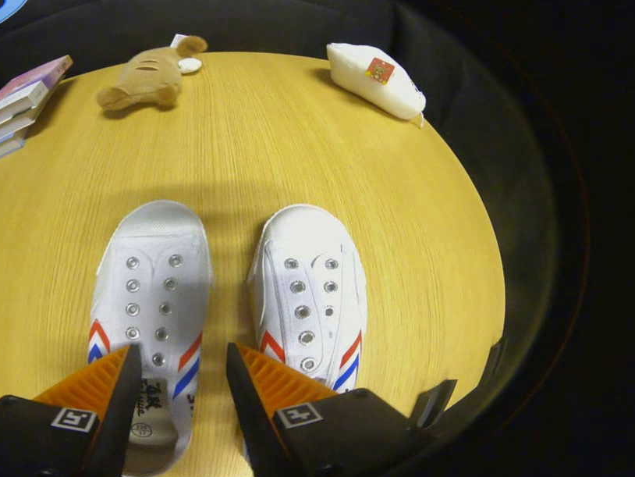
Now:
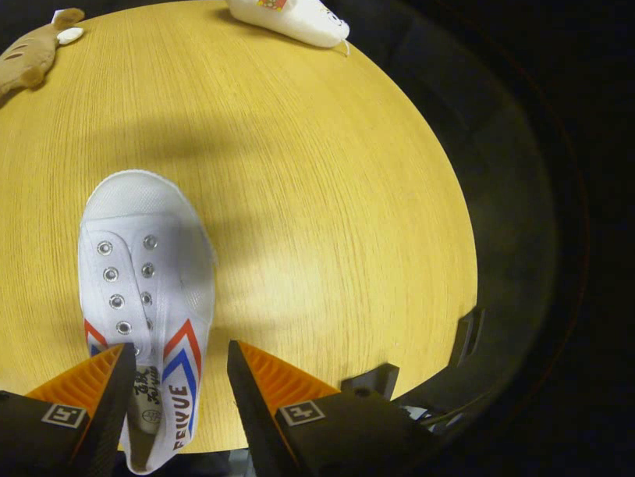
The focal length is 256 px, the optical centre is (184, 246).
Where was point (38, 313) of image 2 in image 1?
hidden
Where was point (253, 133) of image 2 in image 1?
[375, 190]
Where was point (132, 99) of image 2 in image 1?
[277, 142]
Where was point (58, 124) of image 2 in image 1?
[205, 148]
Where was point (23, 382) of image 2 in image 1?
hidden
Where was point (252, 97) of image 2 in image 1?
[369, 161]
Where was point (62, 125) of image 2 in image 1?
[208, 149]
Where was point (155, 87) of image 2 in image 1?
[295, 136]
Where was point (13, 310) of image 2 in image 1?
hidden
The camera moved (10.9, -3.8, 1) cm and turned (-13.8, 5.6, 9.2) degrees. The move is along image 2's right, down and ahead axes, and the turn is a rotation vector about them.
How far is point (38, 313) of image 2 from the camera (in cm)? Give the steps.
In image 1: hidden, so can't triangulate
Estimated depth ≈ 19.9 cm
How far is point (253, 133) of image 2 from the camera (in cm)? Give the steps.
In image 1: (375, 190)
Lens distortion: too large to triangulate
Estimated depth ≈ 19.8 cm
